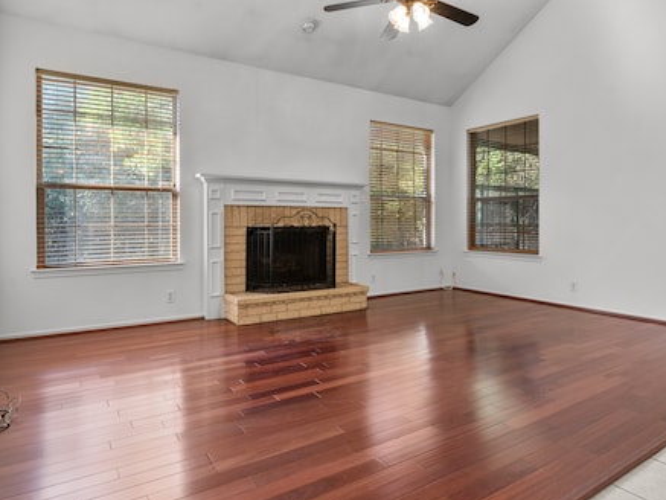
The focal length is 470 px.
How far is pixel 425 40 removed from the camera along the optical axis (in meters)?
5.83

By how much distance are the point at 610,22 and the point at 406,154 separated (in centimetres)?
305

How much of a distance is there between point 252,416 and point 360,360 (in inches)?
47.9

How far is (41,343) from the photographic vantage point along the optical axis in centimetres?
442

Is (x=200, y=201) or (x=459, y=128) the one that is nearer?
(x=200, y=201)

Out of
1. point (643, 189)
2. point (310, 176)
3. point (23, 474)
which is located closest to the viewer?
point (23, 474)

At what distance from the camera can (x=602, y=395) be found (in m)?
2.88

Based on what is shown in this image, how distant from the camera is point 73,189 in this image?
15.5ft

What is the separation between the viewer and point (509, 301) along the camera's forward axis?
622 cm

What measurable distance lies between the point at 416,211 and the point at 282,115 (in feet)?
8.31

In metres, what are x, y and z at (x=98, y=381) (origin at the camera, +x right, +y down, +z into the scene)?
(-1.59, 0.89, 3.40)

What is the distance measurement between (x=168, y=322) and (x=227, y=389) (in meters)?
2.28

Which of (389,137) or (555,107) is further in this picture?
(389,137)

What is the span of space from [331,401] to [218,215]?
2999mm

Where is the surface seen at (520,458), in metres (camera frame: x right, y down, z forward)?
(0.86, 0.95, 2.17)

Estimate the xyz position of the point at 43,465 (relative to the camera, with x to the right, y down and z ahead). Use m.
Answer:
(-1.30, 0.97, 2.29)

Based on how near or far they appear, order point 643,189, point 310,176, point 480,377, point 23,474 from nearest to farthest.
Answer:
point 23,474 < point 480,377 < point 643,189 < point 310,176

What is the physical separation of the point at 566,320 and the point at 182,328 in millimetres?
4049

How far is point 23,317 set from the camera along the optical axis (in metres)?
4.56

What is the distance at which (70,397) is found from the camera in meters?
3.14

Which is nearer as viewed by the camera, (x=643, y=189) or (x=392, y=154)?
(x=643, y=189)

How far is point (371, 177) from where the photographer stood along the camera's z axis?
6619 millimetres

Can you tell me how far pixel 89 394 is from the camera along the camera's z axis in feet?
10.4
